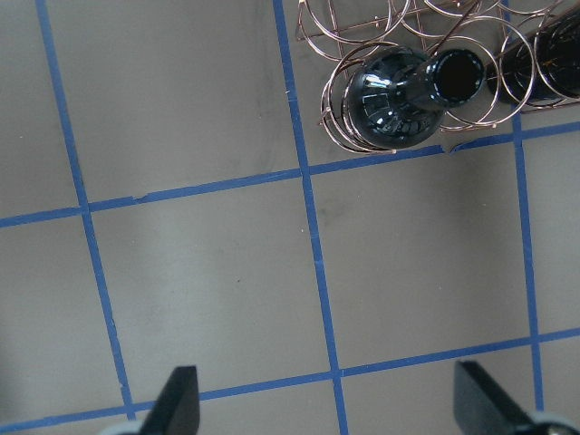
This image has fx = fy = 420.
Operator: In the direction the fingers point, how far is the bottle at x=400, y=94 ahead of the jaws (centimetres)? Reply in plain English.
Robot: In the gripper's forward direction, the gap from the tips to the bottle at x=400, y=94 measures 11.8 cm.
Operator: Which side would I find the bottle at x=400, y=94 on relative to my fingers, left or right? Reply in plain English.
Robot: Horizontally, the bottle at x=400, y=94 is offset from the gripper to the right.
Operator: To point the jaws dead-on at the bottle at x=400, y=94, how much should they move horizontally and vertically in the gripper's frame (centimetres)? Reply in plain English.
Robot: In the tool frame, pointing the fingers straight at the bottle at x=400, y=94 calls for a shift of 5.6 cm right and 12.6 cm up.
